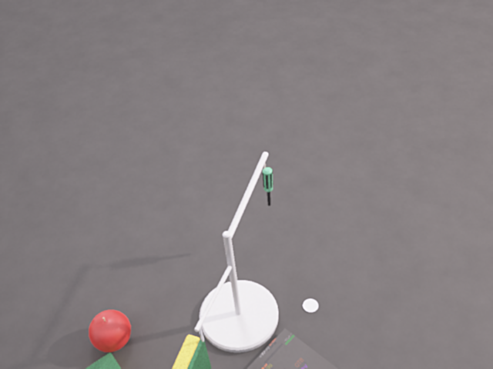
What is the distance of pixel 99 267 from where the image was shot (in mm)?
1012

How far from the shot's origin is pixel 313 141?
47.45 inches

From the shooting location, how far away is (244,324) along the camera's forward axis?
0.897 metres

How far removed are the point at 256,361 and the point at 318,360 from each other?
94mm

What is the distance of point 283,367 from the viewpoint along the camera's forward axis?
0.844m

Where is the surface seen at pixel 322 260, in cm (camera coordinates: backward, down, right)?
(-99.0, 13.5, 13.5)

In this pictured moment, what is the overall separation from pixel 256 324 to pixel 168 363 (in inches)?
5.98

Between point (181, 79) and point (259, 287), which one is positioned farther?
point (181, 79)

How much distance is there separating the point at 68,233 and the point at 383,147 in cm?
66.4

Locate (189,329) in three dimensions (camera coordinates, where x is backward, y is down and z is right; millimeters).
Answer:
(-914, 238, -94)

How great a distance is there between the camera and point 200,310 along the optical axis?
3.030 ft

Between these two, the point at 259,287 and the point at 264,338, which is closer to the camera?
the point at 264,338

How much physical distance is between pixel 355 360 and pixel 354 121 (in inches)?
22.46

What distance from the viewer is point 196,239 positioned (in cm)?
104.2

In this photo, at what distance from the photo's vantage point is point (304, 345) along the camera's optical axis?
0.867m

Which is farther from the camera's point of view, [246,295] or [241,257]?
[241,257]

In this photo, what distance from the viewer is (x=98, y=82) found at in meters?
1.413
